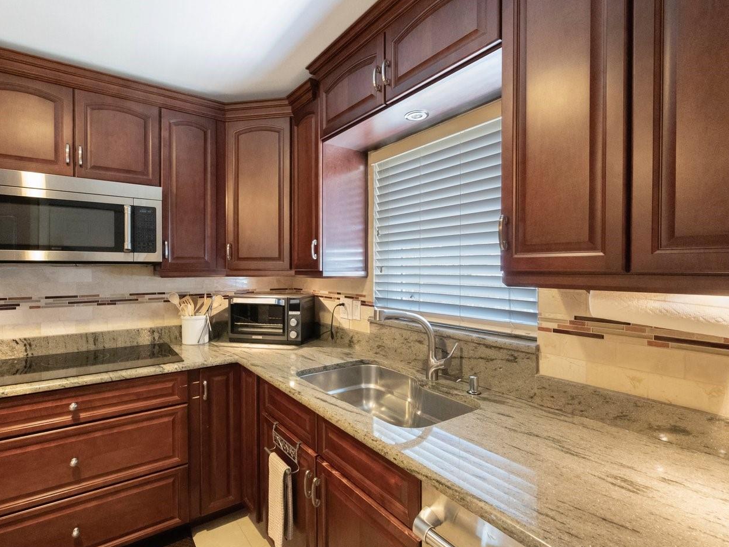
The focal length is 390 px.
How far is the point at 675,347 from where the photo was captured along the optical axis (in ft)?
3.63

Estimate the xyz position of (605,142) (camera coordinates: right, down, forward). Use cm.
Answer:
(53, -29, 92)

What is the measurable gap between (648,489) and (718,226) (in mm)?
562

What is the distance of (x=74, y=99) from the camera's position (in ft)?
6.05

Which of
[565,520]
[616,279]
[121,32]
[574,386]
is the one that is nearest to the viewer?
[565,520]

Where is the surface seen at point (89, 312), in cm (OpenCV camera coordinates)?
(-157, 22, 212)

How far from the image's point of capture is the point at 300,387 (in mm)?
1527

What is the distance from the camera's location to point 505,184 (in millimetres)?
1137

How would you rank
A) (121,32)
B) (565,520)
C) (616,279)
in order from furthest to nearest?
(121,32)
(616,279)
(565,520)

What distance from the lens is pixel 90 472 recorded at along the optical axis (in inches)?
64.8

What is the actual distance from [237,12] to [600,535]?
1.91 m

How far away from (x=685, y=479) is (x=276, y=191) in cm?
205

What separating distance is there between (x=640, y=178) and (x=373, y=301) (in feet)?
4.80

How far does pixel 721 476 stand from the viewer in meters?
0.95

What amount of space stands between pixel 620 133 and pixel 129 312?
2441mm

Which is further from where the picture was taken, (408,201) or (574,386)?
(408,201)

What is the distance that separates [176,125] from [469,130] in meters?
1.58

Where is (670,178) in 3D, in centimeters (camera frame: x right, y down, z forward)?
(61, -19, 84)

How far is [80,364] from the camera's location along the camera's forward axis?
1815 millimetres

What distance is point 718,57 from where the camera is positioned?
0.77 m

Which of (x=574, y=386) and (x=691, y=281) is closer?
(x=691, y=281)

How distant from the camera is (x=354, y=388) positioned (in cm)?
186

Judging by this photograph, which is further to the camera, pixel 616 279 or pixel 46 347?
pixel 46 347
